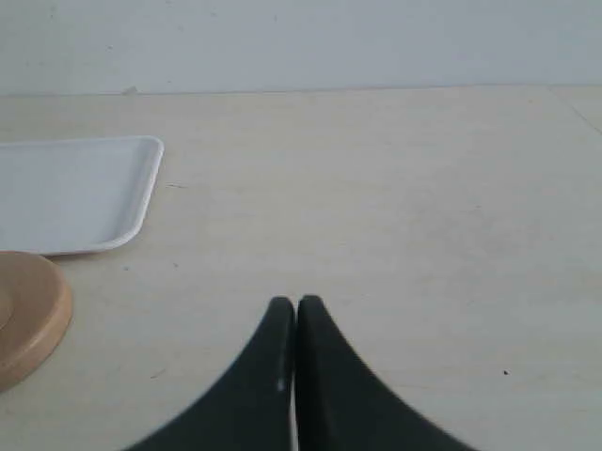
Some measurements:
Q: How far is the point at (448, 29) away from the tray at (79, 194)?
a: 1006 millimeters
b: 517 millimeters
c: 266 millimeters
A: b
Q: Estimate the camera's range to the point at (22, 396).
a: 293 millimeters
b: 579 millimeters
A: a
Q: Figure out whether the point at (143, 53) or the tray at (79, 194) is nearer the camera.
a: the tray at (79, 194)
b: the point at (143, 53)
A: a
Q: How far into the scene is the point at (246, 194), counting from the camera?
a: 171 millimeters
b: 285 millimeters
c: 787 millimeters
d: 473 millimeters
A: d
